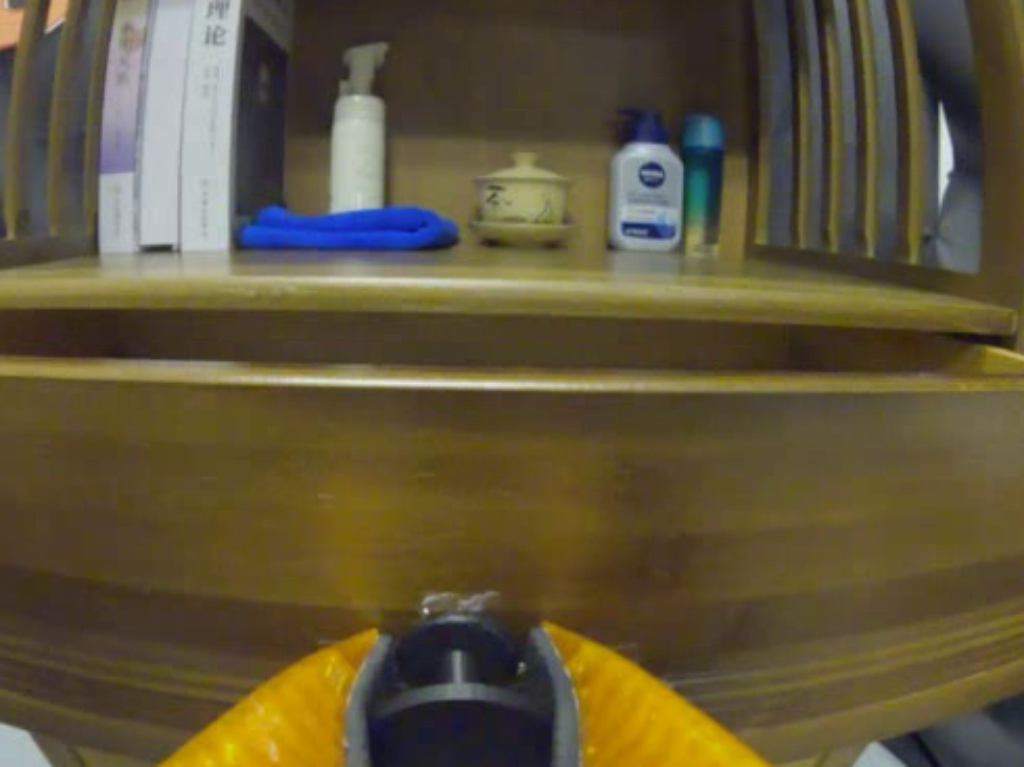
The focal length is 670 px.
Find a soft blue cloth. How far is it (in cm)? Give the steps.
Location: (381, 226)
Endpoints: (243, 228), (456, 228)
Size in the image = 456 - 243 = 213 px
True size ≈ 14.5 cm
Depth = focal length * true size / size in the image = 670 * 14.5 / 213 = 45.6 cm
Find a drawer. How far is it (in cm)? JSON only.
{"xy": [84, 508], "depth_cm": 13.5}
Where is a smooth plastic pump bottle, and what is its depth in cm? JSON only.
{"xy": [642, 168], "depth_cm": 51.7}
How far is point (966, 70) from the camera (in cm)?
63.8
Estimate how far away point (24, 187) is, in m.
0.328
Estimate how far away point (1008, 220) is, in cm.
23.7
